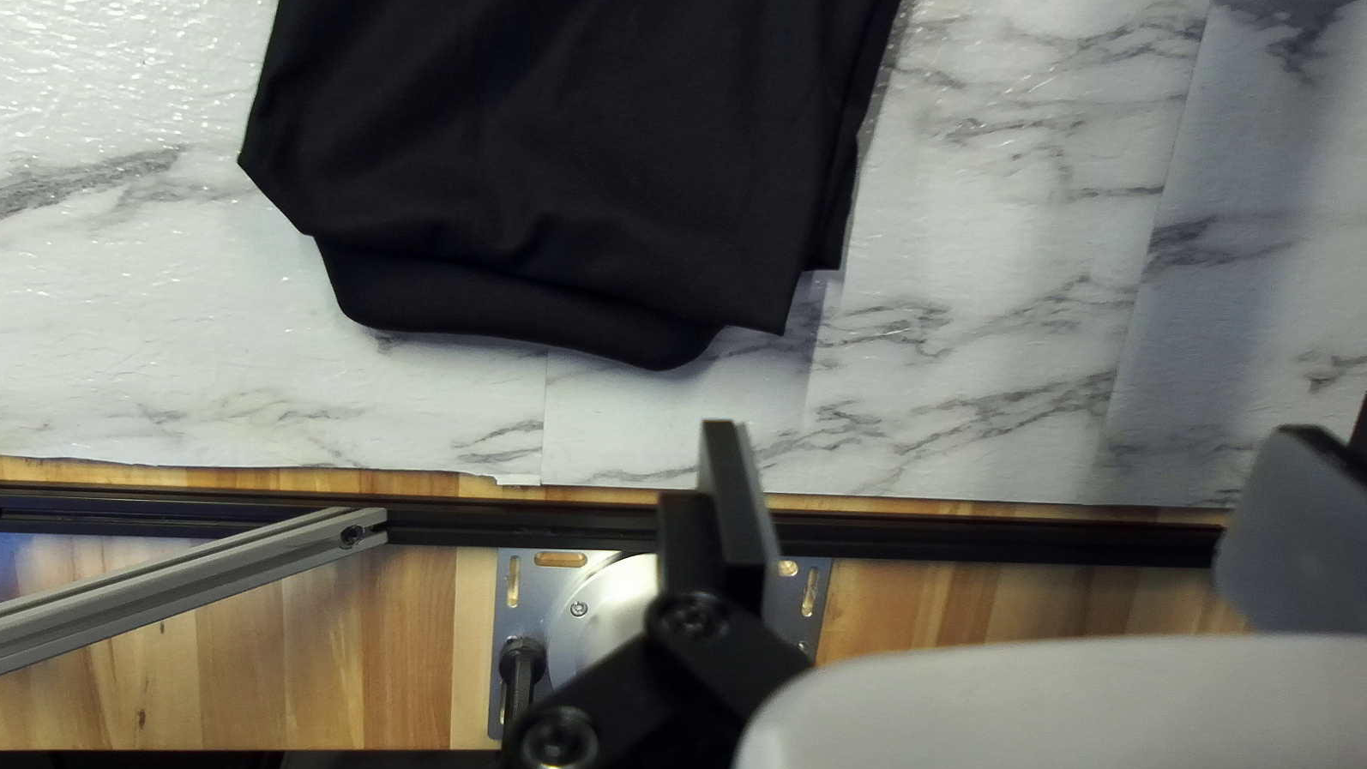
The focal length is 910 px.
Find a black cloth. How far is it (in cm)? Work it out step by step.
Pixel: (551, 141)
Opposite edges: (244, 169), (854, 169)
Size in pixels = 854 - 244 = 610 px
Physical size: about 27.7 cm
Depth = focal length * physical size / size in pixels = 910 * 27.7 / 610 = 41.3 cm
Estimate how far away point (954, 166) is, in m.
0.446
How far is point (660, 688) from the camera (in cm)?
9.9
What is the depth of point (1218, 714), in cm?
7.0
